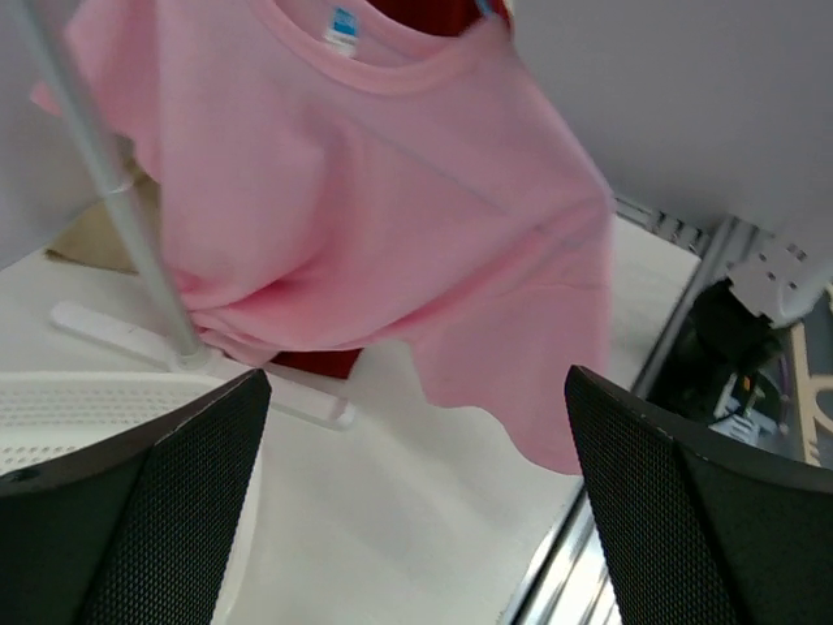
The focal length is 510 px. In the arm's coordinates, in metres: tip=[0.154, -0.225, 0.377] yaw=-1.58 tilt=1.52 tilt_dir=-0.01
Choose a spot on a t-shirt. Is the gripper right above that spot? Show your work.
T-shirt: pixel (366, 195)
Going straight down, the gripper lands at: (400, 583)
Offset right in the image: about -0.031 m
Offset up in the image: about 0.200 m
Image right, in the arm's axes = (cos(yaw), sin(yaw)) = (cos(-1.58), sin(-1.58)) = (-0.009, -1.000)
Image up, in the arm's axes = (-sin(yaw), cos(yaw)) = (1.000, -0.009)
Move = offset right * image right + offset up * image up = -0.031 * (-0.009, -1.000) + 0.200 * (1.000, -0.009) = (0.200, 0.029) m
Target = tip + move = (0.154, -0.225) + (0.200, 0.029) = (0.354, -0.196) m
Distance to move = sqrt(0.200^2 + 0.029^2) = 0.202 m
Lined up (within 0.02 m)? 0.202 >= 0.02, so no
